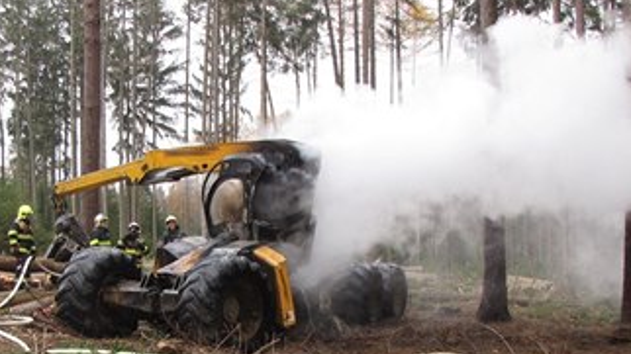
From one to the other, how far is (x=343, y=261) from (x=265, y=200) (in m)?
2.30

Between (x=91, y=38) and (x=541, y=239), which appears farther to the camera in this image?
(x=541, y=239)

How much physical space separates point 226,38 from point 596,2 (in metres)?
14.5

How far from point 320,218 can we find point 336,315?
5.32 ft

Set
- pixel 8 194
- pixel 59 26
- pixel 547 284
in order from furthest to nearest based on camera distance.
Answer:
pixel 59 26 > pixel 8 194 > pixel 547 284

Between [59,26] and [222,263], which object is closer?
[222,263]

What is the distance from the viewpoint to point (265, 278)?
1060 cm

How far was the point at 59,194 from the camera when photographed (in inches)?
544

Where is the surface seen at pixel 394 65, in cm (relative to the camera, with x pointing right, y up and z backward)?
(337, 483, -3905)

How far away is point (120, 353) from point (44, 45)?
3821 cm

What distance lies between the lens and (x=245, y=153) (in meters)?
11.7

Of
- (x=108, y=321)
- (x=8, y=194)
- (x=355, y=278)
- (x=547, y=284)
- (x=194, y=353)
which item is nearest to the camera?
(x=194, y=353)

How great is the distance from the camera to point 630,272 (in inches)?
543

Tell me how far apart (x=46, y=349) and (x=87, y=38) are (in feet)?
28.2

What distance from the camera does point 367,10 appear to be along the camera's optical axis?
31.2 meters

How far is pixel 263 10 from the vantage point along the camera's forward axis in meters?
31.5

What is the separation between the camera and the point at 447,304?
58.4ft

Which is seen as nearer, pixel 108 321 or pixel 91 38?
pixel 108 321

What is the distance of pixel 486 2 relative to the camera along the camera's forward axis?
581 inches

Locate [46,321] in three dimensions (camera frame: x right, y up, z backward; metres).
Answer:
(-3.60, -1.94, -11.34)

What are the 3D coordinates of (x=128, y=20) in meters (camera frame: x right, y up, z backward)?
(-8.11, 6.83, -37.61)

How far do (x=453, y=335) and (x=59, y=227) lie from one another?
6.48m

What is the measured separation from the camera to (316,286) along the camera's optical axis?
12.5 meters
